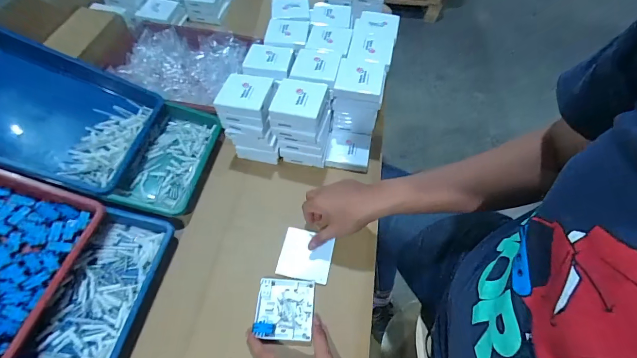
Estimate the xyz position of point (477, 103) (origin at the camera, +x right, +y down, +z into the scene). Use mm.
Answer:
(1055, -506, 2114)

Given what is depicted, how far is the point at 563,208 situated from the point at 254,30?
1.089 metres

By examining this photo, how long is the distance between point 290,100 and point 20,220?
444 mm

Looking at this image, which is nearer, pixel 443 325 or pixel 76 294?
pixel 443 325

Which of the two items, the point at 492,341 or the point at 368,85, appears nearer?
the point at 492,341

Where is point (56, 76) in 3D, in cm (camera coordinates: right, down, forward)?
(-47.2, -18.4, 57.2)

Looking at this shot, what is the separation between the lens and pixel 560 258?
0.769 ft

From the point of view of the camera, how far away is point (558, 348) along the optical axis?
21.2cm

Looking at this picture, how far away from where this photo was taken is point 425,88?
83.44 inches

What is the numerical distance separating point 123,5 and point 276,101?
1.884ft

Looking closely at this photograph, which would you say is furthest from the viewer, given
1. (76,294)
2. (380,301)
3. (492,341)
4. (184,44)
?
(380,301)

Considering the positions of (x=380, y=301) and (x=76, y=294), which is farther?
(x=380, y=301)

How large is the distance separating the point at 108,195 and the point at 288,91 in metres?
0.346

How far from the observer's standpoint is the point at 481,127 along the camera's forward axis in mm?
1906

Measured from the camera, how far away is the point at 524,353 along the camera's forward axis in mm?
247

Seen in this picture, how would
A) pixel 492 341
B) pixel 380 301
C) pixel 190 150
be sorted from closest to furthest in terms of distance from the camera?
1. pixel 492 341
2. pixel 190 150
3. pixel 380 301

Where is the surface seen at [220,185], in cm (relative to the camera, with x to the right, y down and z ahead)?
(-18.7, 1.2, 60.3)

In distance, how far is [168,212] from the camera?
557 mm

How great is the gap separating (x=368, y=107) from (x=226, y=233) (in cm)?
36.5

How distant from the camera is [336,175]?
0.643 m

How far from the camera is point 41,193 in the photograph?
0.482 meters

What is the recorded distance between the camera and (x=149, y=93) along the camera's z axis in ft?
2.085

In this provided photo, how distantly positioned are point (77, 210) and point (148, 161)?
0.145 m
